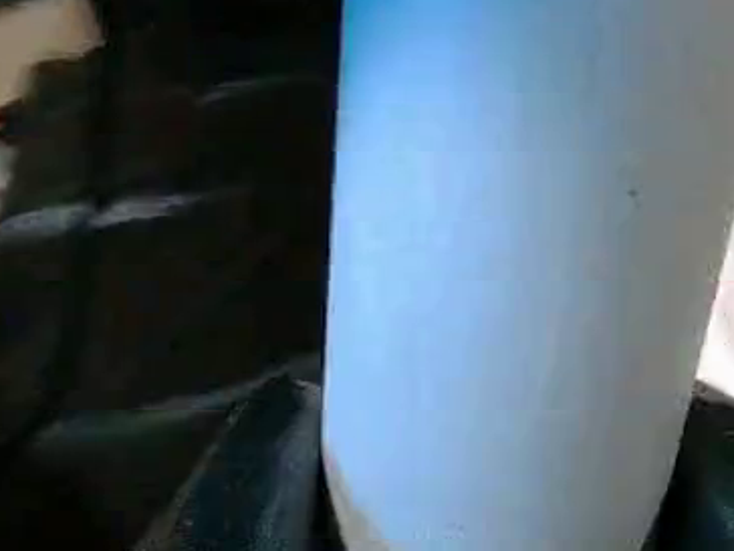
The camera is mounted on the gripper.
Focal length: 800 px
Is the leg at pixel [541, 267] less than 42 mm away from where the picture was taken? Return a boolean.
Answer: False
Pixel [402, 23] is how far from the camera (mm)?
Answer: 68 mm
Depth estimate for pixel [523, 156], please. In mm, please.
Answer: 65 mm
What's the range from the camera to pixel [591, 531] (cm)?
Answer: 7.5 cm
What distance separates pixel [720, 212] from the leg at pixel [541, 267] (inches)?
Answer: 0.7 in
